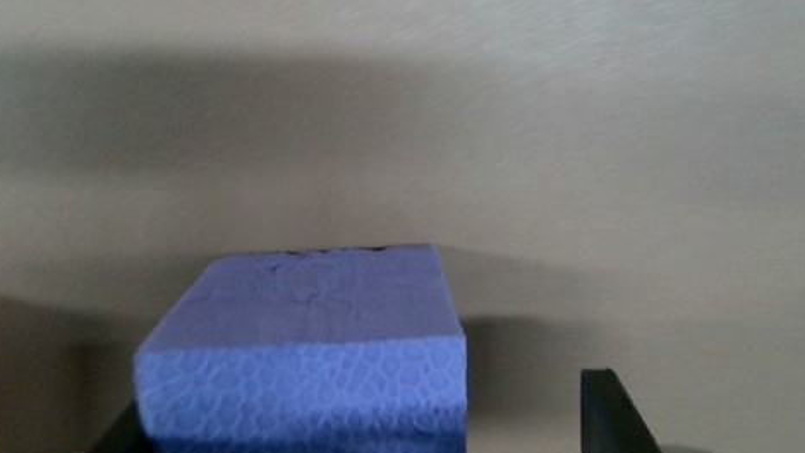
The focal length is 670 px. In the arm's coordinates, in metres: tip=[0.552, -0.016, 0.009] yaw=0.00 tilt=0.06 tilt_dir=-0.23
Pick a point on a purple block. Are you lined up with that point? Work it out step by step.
Purple block: at (304, 402)
Where the gripper would land: (387, 379)
Error right in the picture: about -0.014 m
Error up in the picture: about 0.020 m, ignoring height (the point only appears below the landing spot because of the viewpoint)
Picture right, in the arm's axes = (cos(yaw), sin(yaw)) = (cos(0.00), sin(0.00)) = (1.000, 0.000)
Picture up, in the arm's axes = (-sin(yaw), cos(yaw)) = (0.000, 1.000)
Move = error right * picture right + error up * picture up = -0.014 * (1.000, 0.000) + 0.020 * (0.000, 1.000) = (-0.014, 0.020) m
New position = tip + move = (0.552, -0.016) + (-0.014, 0.020) = (0.538, 0.004) m
Length of the move = sqrt((-0.014)^2 + 0.020^2) = 0.024 m
Lined up (within 0.02 m)? 0.024 >= 0.02, so no
